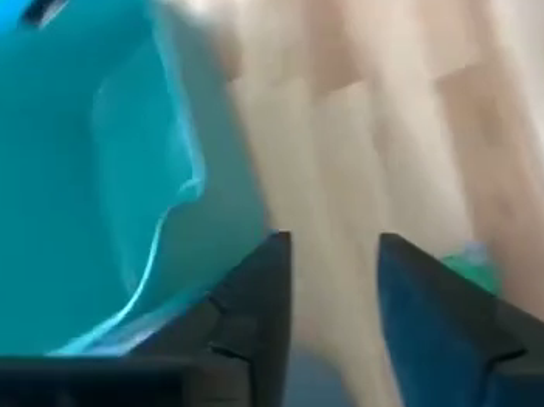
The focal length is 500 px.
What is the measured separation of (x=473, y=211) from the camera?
0.272 meters

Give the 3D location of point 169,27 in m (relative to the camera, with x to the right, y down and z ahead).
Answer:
(-0.070, -0.122, 0.344)

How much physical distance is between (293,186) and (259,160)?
0.037 m

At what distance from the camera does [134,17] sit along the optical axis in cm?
41.3

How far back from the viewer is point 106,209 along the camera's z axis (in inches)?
17.81

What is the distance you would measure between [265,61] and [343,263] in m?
0.163

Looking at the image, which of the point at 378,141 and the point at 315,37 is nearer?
the point at 378,141

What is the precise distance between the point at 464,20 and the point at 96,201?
1.094 ft

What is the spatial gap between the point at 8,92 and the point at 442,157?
13.98 inches

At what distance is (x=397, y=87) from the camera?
0.307m

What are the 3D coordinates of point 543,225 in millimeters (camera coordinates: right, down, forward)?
(139, 11, 250)

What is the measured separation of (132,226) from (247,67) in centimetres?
16.7

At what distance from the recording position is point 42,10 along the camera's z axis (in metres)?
0.392

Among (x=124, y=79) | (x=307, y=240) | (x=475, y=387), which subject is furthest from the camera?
(x=124, y=79)

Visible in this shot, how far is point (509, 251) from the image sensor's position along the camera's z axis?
0.850 ft

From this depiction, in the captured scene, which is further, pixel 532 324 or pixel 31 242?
pixel 31 242

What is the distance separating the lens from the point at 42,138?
44.3 centimetres

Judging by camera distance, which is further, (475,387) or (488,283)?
(488,283)

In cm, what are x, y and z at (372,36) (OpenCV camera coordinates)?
(6.6, -11.0, 32.0)

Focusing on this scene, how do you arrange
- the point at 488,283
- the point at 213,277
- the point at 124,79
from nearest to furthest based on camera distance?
1. the point at 488,283
2. the point at 213,277
3. the point at 124,79

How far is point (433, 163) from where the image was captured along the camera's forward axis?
0.947ft

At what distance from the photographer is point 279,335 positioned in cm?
8.0
